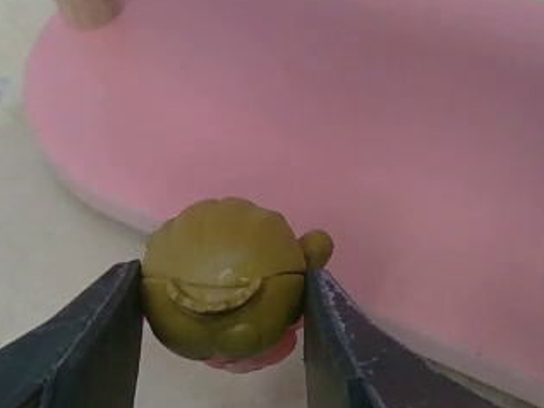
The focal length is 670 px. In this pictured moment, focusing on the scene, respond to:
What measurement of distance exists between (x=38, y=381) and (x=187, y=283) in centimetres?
4.6

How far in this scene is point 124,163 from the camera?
0.267 metres

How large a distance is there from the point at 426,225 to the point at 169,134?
0.110 meters

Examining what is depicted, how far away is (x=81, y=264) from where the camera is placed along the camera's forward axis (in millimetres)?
274

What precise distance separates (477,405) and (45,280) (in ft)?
0.741

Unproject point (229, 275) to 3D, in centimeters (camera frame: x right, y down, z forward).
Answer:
(-0.8, 1.3, 12.7)

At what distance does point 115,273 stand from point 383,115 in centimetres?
16.3

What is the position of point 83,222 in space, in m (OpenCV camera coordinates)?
(-0.081, 0.008, 0.286)

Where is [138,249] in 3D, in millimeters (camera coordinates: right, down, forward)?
(-55, 19, 276)

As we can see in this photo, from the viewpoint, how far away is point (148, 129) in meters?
0.277

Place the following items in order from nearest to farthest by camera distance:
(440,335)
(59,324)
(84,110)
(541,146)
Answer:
(59,324), (440,335), (541,146), (84,110)

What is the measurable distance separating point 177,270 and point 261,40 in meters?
0.195

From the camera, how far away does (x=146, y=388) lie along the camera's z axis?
0.797 feet

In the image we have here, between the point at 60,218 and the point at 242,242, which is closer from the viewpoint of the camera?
the point at 242,242

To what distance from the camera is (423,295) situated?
0.226 m

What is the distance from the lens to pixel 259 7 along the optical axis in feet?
1.040

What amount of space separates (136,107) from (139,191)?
45 millimetres

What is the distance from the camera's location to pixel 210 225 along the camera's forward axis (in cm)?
13.6

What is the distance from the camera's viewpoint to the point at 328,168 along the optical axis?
25.9cm

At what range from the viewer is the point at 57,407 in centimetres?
7.9

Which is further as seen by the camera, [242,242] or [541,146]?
[541,146]

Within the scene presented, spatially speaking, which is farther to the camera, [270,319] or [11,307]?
[11,307]

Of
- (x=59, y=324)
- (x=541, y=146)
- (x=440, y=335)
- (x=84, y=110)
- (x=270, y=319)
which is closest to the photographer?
(x=59, y=324)
